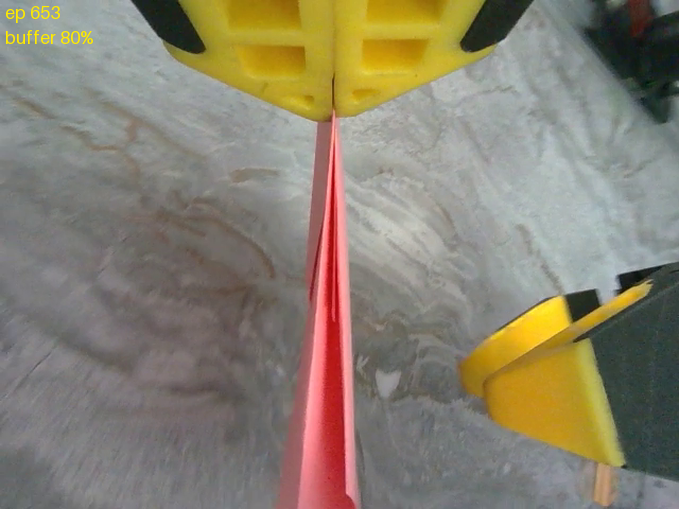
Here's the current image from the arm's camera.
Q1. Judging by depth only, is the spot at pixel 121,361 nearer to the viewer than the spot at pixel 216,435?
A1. Yes

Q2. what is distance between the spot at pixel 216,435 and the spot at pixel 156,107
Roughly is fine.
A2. Approx. 147mm

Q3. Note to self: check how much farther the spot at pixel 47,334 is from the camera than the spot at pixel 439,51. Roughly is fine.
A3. Approx. 85mm

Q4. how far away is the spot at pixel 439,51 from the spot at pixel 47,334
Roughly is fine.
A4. Approx. 161mm

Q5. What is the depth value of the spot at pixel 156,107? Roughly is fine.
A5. Approx. 164mm

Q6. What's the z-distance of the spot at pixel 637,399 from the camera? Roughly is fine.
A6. Approx. 113mm

